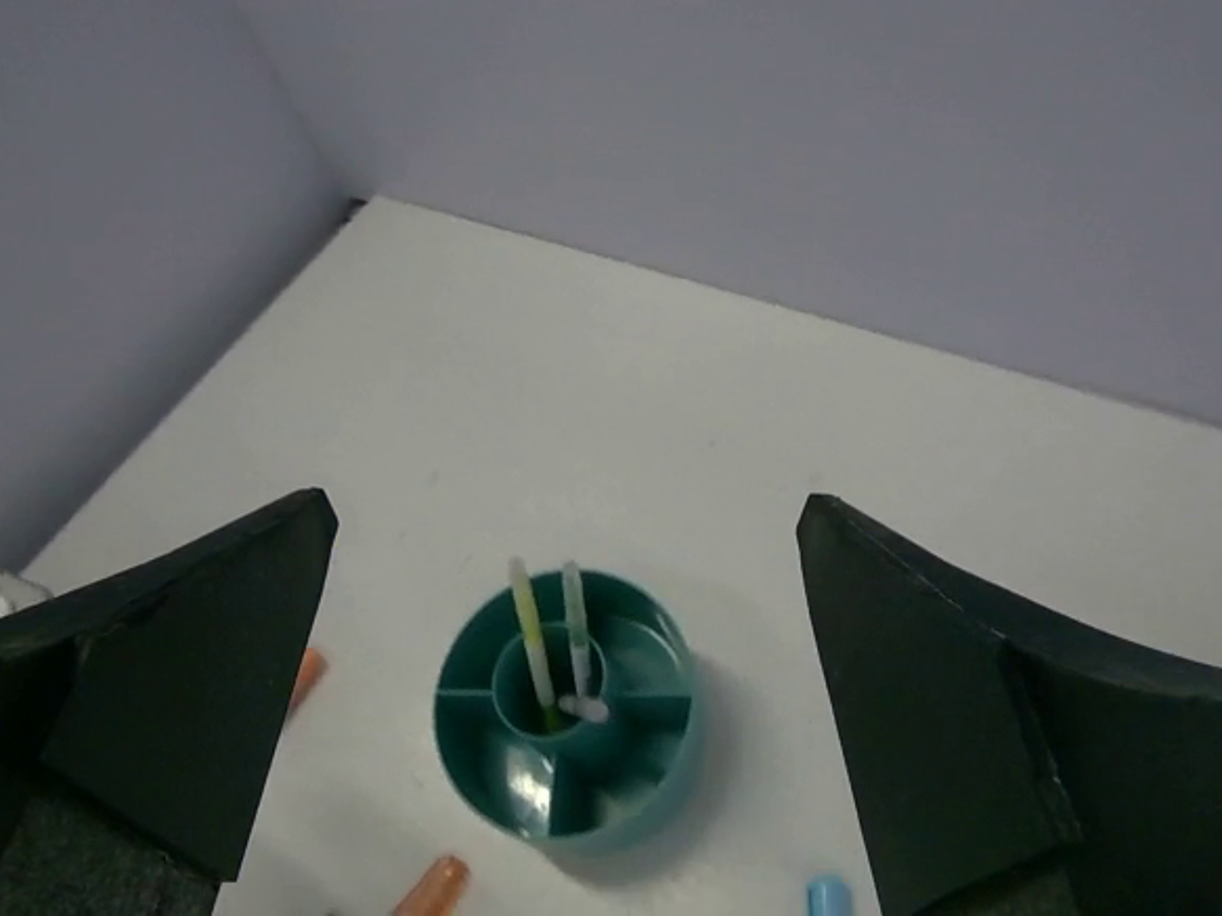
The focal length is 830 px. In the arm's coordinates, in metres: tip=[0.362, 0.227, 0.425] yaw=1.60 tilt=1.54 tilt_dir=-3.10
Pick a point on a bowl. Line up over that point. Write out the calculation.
Bowl: at (470, 650)
Where the gripper would land: (748, 874)
Error right in the image ≈ -0.145 m
Error up in the image ≈ 0.109 m
Image right, in the arm's axes = (cos(yaw), sin(yaw)) = (cos(1.60), sin(1.60)) = (-0.029, 1.000)
Image up, in the arm's axes = (-sin(yaw), cos(yaw)) = (-1.000, -0.029)
Move = error right × image right + error up × image up = -0.145 × (-0.029, 1.000) + 0.109 × (-1.000, -0.029) = (-0.105, -0.148) m
New position = tip + move = (0.362, 0.227) + (-0.105, -0.148) = (0.257, 0.079) m
Length of the move = √((-0.105)² + (-0.148)²) = 0.181 m
Lined up already (within 0.02 m)? 0.181 ≥ 0.02, so no
